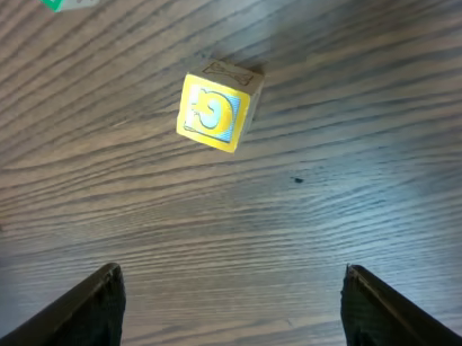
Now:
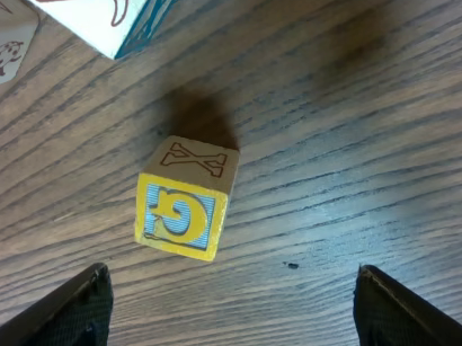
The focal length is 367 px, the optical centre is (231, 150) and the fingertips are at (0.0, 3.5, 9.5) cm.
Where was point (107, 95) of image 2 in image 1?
[166, 22]
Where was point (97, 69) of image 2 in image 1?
[161, 0]
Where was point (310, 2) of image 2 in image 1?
out of view
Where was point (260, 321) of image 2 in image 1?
[267, 230]
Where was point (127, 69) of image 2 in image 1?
[184, 2]
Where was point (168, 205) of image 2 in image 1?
[205, 103]
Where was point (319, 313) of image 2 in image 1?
[316, 227]
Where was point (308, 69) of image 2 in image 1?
[323, 9]
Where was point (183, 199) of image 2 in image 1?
[217, 98]
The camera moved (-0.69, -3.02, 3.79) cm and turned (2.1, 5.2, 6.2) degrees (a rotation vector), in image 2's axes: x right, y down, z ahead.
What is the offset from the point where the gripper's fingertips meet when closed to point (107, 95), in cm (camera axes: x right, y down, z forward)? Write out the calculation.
Same point in image 1: (166, 22)
Lens distortion: small
With the camera's turn undone = (166, 22) rotated by (-2.1, -5.2, -6.2) degrees = (119, 44)
Disparity in y = 44 - 95 = -51 px
Pixels from centre = 44 - 150 = -106 px
Depth = (focal length · move down - pixels from centre · move ahead) / disparity = (367 · (-3.02) - (-106) · 3.79) / (-51) = (-1108.34 - (-401.74)) / (-51) = -706.6 / (-51) = 13.9 cm
Right of the camera = (x - centre x) · depth / focal length = (107 - 231) · 13.9 / 367 = -4.7 cm
Down from the camera = (y - centre y) · depth / focal length = (95 - 150) · 13.9 / 367 = -2.1 cm
From the fingertips = (right, down, depth) - fingertips = (-4.7, -2.1, 13.9) - (0.0, 3.5, 9.5) = (-4.7, -5.6, 4.4) cm
Between the fingers? no
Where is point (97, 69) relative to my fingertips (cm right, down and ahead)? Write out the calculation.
Same point in image 1: (161, 0)
Lens distortion: small
With the camera's turn undone = (161, 0) rotated by (-2.1, -5.2, -6.2) degrees = (112, 22)
Disparity in y = 22 - 69 = -47 px
Pixels from centre = 22 - 150 = -128 px
Depth = (focal length · move down - pixels from centre · move ahead) / disparity = (367 · (-3.02) - (-128) · 3.79) / (-47) = (-1108.34 - (-485.12)) / (-47) = -623.22 / (-47) = 13.3 cm
Right of the camera = (x - centre x) · depth / focal length = (97 - 231) · 13.3 / 367 = -4.9 cm
Down from the camera = (y - centre y) · depth / focal length = (69 - 150) · 13.3 / 367 = -2.9 cm
From the fingertips = (right, down, depth) - fingertips = (-4.9, -2.9, 13.3) - (0.0, 3.5, 9.5) = (-4.9, -6.4, 3.8) cm
Between the fingers? no
